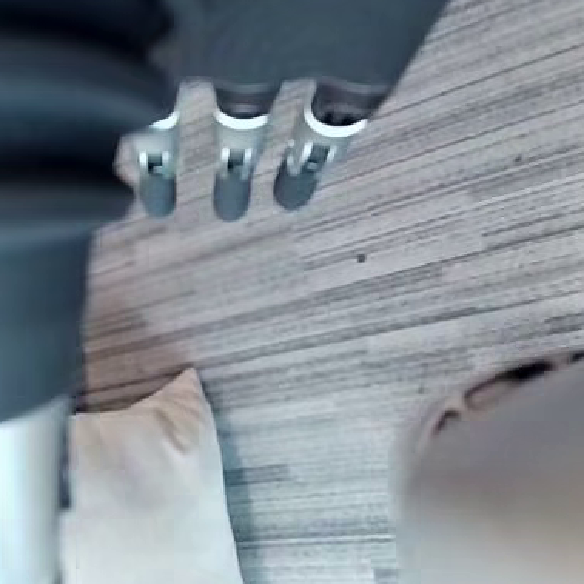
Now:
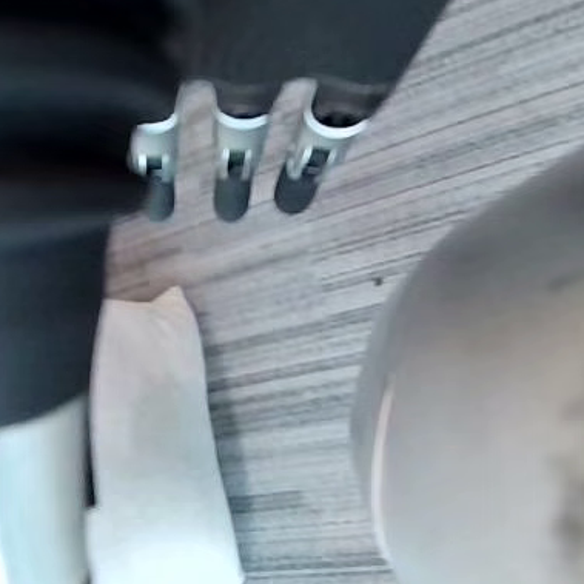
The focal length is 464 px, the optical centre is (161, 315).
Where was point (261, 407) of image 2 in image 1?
[247, 384]
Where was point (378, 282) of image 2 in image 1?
[361, 259]
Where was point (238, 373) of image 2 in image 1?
[225, 351]
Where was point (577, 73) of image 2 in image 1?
[561, 39]
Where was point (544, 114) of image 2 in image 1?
[528, 83]
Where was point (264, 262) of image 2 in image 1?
[249, 242]
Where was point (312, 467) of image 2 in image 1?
[297, 442]
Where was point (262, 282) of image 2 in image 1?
[248, 262]
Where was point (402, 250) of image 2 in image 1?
[385, 226]
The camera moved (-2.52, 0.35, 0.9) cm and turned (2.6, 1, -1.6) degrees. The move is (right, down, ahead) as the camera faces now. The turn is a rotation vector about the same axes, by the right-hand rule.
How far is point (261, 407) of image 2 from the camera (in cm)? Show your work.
In image 1: (247, 384)
Lens distortion: small
Corrected for the turn = (247, 384) rotated by (-2.6, -1, 1.6) degrees = (237, 408)
Shift in x = 237 − 261 = -24 px
Pixels from centre = 237 − 161 = 76 px
Depth = (focal length × move right − pixels from centre × move ahead) / shift = (464 × (-2.52) − 76 × 0.9) / (-24) = (-1169.28 − 68.4) / (-24) = -1237.68 / (-24) = 51.6 cm
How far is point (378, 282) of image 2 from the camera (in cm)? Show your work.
In image 1: (361, 259)
Lens distortion: small
Corrected for the turn = (361, 259) rotated by (-2.6, -1, 1.6) degrees = (352, 286)
Shift in x = 352 − 378 = -26 px
Pixels from centre = 352 − 161 = 191 px
Depth = (focal length × move right − pixels from centre × move ahead) / shift = (464 × (-2.52) − 191 × 0.9) / (-26) = (-1169.28 − 171.9) / (-26) = -1341.18 / (-26) = 51.6 cm
